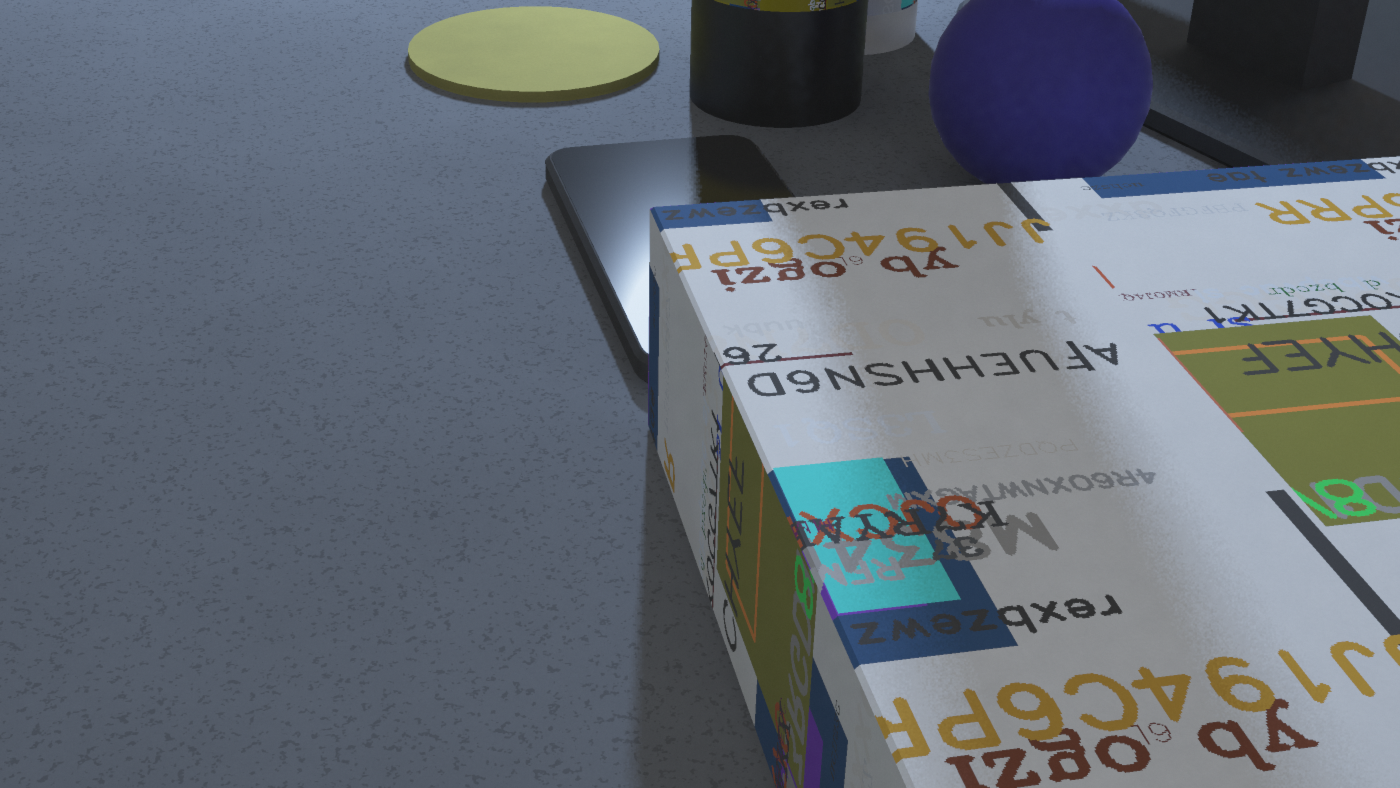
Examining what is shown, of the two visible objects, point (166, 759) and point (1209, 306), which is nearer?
point (166, 759)

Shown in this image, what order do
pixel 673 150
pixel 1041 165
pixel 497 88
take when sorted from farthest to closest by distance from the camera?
pixel 497 88
pixel 673 150
pixel 1041 165

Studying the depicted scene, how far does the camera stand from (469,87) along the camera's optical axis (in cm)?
60.0

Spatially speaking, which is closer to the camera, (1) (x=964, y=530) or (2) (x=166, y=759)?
(1) (x=964, y=530)

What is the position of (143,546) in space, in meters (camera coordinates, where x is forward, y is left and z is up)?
(0.373, 0.119, -0.033)

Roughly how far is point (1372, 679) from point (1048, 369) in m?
0.095

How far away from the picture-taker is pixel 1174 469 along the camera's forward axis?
30.1 centimetres

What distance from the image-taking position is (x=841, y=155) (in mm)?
565

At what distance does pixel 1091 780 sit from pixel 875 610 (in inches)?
1.75

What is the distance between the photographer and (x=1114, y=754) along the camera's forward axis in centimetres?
23.9

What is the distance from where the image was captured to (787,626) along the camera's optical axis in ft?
0.962

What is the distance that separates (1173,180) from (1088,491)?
13.9cm

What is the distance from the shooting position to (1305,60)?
0.593m

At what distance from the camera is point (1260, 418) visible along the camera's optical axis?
1.037 ft

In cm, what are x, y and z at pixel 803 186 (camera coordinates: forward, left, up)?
(54.3, -3.2, 6.5)

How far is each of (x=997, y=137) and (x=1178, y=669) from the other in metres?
0.279

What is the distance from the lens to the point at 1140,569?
275mm

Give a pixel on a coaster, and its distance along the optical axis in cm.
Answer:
(533, 54), 62.8 cm
